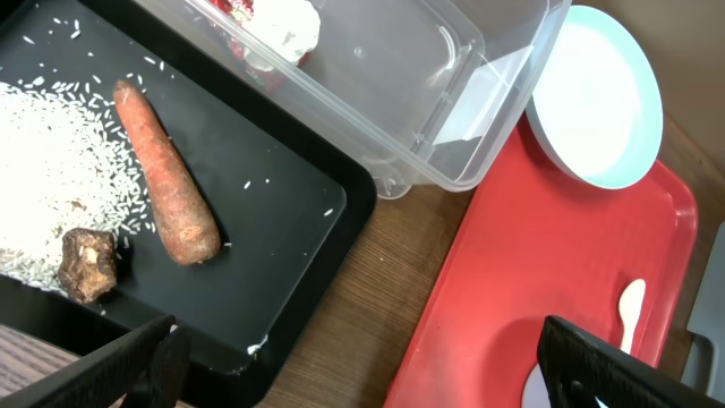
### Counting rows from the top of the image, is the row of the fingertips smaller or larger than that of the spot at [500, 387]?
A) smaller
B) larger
A) smaller

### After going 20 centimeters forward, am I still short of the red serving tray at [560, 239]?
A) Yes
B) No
A) Yes

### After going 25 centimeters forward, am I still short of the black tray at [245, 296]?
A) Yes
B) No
B) No

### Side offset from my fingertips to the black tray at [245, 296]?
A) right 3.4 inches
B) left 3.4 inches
B) left 3.4 inches

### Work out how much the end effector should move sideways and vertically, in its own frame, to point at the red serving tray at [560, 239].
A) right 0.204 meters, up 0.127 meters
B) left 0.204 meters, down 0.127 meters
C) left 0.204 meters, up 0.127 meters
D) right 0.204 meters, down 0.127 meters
D) right 0.204 meters, down 0.127 meters

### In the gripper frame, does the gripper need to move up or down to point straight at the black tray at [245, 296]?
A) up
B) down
B) down

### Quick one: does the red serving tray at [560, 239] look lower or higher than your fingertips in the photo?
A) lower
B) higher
B) higher

